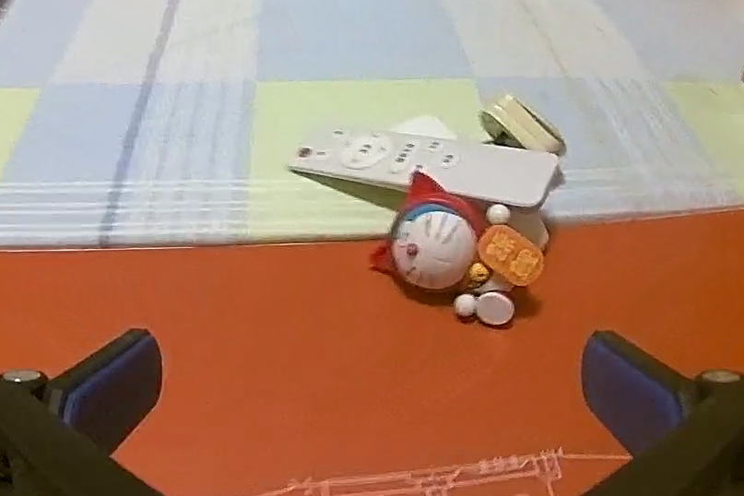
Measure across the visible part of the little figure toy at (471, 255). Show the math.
Real size: about 6.6 cm
Opposite edges: (396, 217), (527, 284)
Size in the image = sqrt((527 - 396)^2 + (284 - 217)^2) = 147 px
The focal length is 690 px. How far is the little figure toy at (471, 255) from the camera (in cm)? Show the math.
Depth = focal length * real size / size in the image = 690 * 6.6 / 147 = 31.0 cm
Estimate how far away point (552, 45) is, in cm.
51.2
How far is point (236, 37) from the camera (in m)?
0.492
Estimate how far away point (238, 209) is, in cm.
35.8
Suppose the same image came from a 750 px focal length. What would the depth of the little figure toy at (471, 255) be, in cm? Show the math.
Depth = focal length * real size / size in the image = 750 * 6.6 / 147 = 33.7 cm
